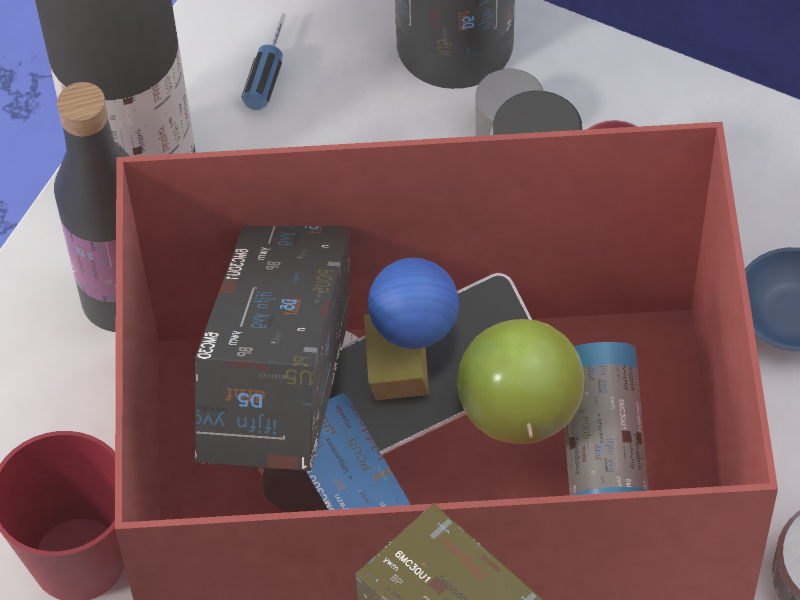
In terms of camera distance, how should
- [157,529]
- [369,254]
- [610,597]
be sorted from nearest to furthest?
[157,529]
[610,597]
[369,254]

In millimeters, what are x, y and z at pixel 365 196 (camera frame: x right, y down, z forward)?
(-22, -67, 1642)

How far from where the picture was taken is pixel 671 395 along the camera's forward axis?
174.7 cm

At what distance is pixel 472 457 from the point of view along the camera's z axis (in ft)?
5.659

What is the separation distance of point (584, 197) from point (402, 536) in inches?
16.83

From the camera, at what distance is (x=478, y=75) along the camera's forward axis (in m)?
1.884

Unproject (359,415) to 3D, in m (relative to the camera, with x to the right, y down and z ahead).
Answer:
(-0.026, 0.074, 1.646)

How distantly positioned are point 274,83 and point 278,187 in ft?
0.891

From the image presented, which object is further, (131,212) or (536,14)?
(536,14)

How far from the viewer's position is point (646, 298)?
1.767m

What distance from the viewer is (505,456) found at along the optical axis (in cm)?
172.5

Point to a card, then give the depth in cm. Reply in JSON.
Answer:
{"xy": [351, 463], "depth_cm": 162.7}

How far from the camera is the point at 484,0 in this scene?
1.813 m

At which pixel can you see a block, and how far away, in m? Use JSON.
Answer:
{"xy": [394, 367], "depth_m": 1.613}

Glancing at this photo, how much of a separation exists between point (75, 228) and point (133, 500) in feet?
0.755

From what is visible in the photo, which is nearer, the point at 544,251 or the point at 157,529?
the point at 157,529

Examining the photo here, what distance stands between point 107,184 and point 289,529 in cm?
30.3

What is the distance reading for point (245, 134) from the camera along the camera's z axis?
1875mm

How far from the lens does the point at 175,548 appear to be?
1.485 meters
